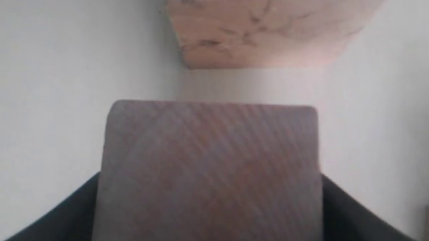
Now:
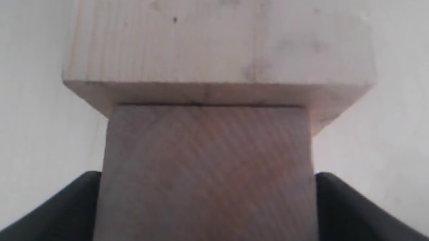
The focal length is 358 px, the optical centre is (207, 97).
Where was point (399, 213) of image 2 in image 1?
[415, 101]
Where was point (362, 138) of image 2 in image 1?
[382, 47]
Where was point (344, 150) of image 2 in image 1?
[368, 58]
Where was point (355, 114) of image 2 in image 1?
[374, 29]
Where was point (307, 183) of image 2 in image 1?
moved
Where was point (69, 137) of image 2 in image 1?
[143, 70]
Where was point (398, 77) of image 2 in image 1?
out of view
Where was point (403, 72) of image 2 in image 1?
out of view
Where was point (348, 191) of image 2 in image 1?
on the gripper
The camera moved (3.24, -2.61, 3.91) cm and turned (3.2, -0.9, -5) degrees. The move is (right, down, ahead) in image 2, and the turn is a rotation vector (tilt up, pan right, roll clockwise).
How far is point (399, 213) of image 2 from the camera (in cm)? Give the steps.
Match in image 1: (415, 101)
Lens distortion: small
With the camera's turn undone = (415, 101) rotated by (-3.2, 0.9, 5) degrees = (421, 140)
Parallax in y = 140 - 213 = -73 px
Pixels from centre = 140 - 97 = 43 px
Depth = (focal length · move down - pixels from centre · move ahead) / parallax = (358 · (-2.61) - 43 · 3.91) / (-73) = (-934.38 - 168.13) / (-73) = -1102.51 / (-73) = 15.1 cm
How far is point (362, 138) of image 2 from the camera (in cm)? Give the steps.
Match in image 1: (382, 47)
Lens distortion: small
With the camera's turn undone = (382, 47) rotated by (-3.2, 0.9, 5) degrees = (391, 83)
Parallax in y = 83 - 138 = -55 px
Pixels from centre = 83 - 97 = -14 px
Depth = (focal length · move down - pixels from centre · move ahead) / parallax = (358 · (-2.61) - (-14) · 3.91) / (-55) = (-934.38 - (-54.74)) / (-55) = -879.64 / (-55) = 16.0 cm
